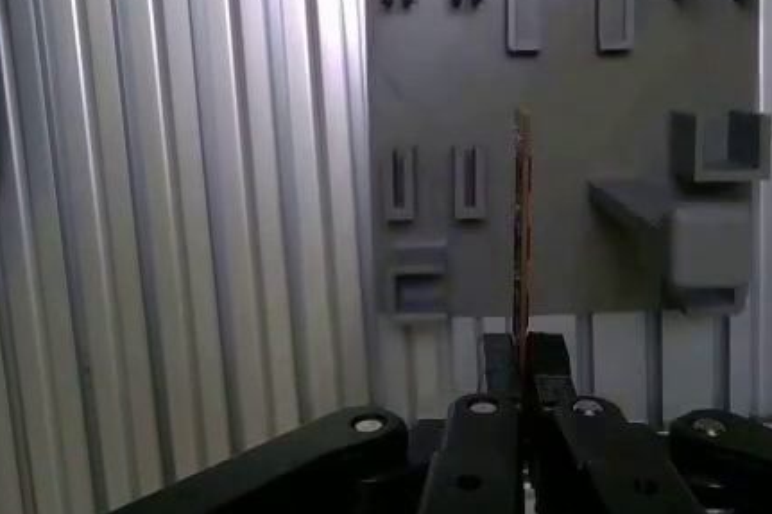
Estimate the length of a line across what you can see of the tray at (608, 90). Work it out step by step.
Physical size ≈ 20.9 cm
Edge pixels: (369, 113), (759, 109)
Apparent size = √((759 - 369)² + (113 - 109)²) = 390 px
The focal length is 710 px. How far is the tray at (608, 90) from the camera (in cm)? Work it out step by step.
Depth = focal length × physical size / apparent size = 710 × 20.9 / 390 = 38.0 cm
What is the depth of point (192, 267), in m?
0.381
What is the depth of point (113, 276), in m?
0.381
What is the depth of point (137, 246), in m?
0.378
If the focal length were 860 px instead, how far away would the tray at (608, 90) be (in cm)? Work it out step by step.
Depth = focal length × physical size / apparent size = 860 × 20.9 / 390 = 46.1 cm
